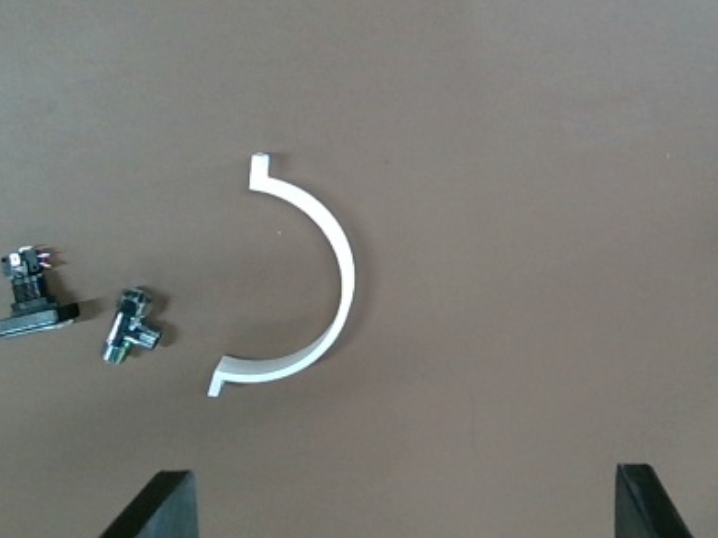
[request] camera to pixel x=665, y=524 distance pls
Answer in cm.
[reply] 12.0 cm
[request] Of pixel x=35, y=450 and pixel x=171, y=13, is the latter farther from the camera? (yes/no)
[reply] No
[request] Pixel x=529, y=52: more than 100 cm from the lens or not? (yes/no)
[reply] No
